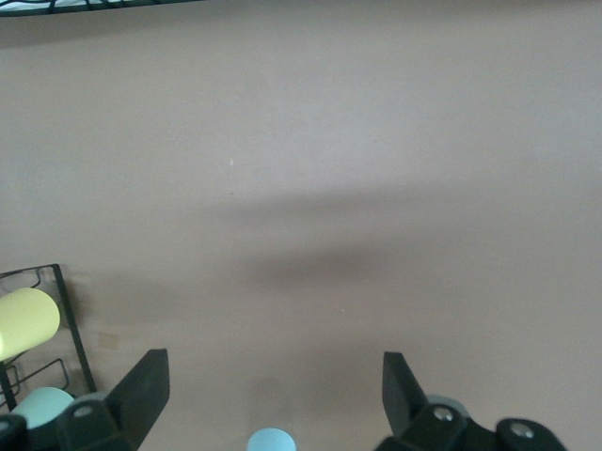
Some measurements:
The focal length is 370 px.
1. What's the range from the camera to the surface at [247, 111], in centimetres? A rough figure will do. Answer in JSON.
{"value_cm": 49}
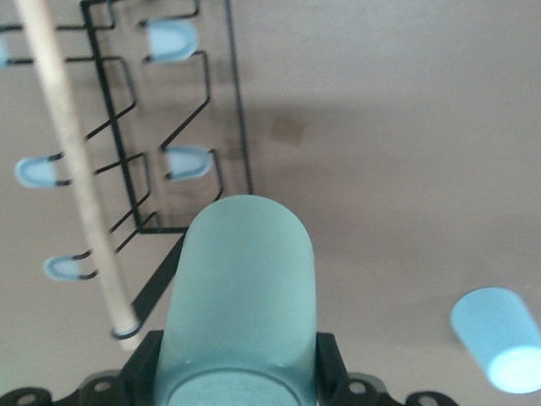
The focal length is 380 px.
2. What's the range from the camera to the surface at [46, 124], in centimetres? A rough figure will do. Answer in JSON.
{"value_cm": 38}
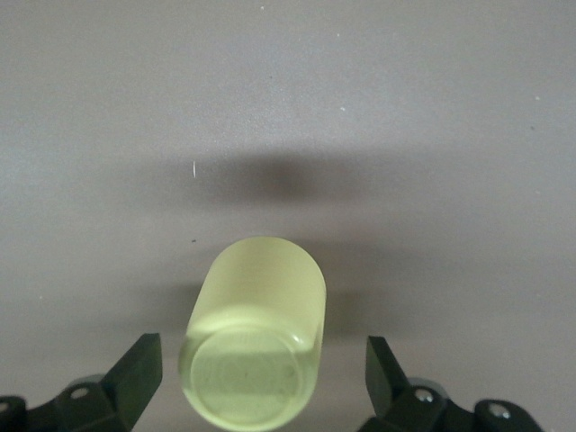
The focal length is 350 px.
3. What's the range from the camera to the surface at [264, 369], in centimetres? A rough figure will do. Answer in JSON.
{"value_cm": 13}
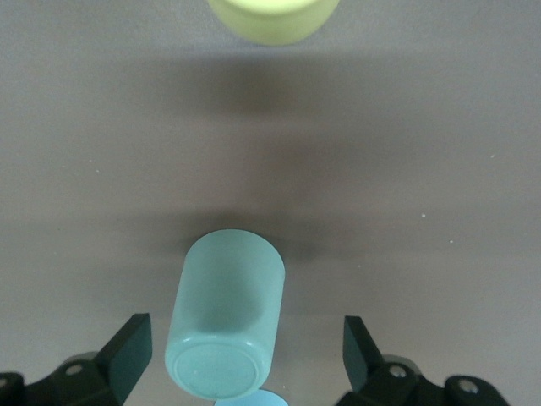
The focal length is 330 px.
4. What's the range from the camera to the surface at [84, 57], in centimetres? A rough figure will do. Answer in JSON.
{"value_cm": 18}
